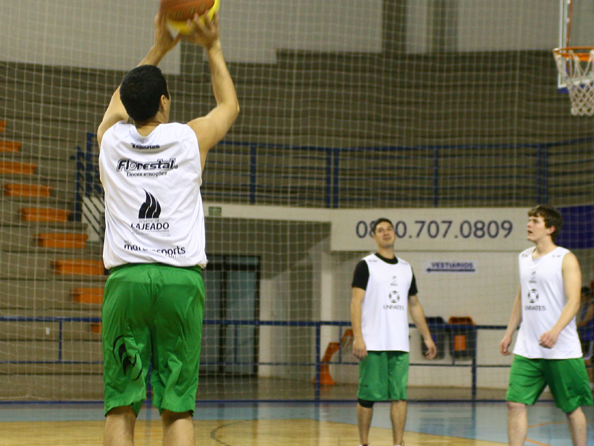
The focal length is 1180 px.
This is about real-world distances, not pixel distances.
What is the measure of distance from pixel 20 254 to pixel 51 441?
676 cm

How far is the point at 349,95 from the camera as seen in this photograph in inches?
800

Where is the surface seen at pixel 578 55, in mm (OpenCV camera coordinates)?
(2560, -1524, 10749)

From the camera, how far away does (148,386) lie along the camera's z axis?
56.1 ft

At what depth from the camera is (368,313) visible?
9339 mm

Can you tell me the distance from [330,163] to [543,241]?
11209 millimetres

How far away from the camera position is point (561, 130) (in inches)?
784

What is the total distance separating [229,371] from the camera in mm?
21391

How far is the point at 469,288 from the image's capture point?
62.1 feet

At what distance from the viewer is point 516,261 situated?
18.8 m

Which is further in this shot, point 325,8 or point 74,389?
point 325,8

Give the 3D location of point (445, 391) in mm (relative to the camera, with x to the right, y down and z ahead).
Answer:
(2306, 2604, 18415)

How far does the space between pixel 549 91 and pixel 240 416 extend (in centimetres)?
954

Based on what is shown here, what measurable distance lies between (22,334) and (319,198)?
552 cm

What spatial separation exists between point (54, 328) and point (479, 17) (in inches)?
380

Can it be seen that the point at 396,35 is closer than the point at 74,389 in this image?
No

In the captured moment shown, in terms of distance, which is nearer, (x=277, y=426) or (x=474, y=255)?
(x=277, y=426)

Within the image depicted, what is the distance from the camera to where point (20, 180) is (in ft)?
58.1

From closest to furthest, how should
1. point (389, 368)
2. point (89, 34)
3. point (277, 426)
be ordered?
1. point (389, 368)
2. point (277, 426)
3. point (89, 34)

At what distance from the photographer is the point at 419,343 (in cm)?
1917

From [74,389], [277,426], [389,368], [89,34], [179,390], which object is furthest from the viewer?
[89,34]

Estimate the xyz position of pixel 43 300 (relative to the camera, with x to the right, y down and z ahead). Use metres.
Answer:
(-3.52, 1.08, 16.33)

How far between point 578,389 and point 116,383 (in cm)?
434
